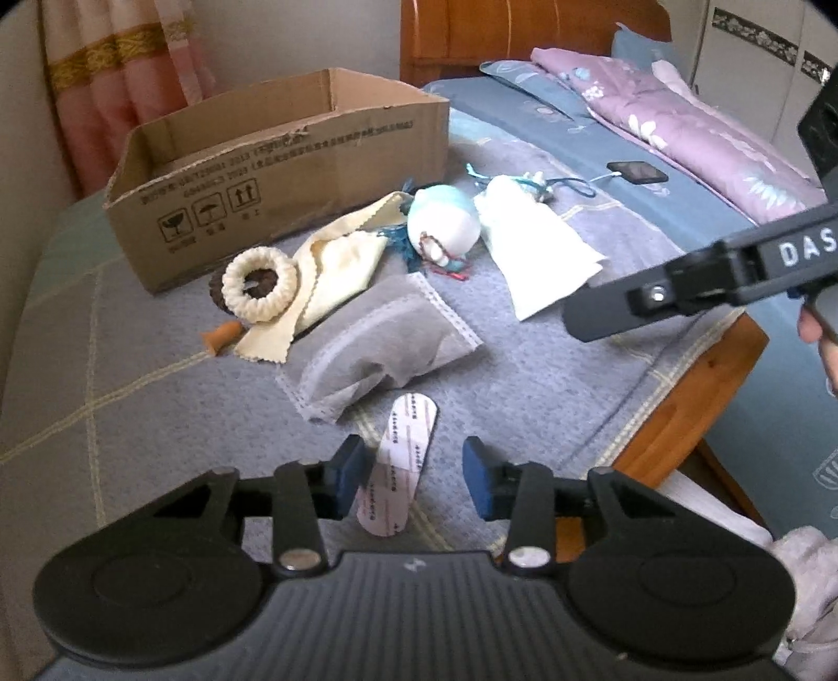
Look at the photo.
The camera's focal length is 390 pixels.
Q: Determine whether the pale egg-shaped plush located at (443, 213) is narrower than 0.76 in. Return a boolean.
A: False
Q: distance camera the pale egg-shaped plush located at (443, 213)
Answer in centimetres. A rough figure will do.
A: 22 cm.
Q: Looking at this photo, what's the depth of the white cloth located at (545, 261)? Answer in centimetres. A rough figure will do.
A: 21 cm.
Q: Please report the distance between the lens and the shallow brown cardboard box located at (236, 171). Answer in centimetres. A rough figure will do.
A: 20 cm.
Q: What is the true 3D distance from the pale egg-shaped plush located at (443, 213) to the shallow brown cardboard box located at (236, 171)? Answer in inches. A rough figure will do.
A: 5 in.
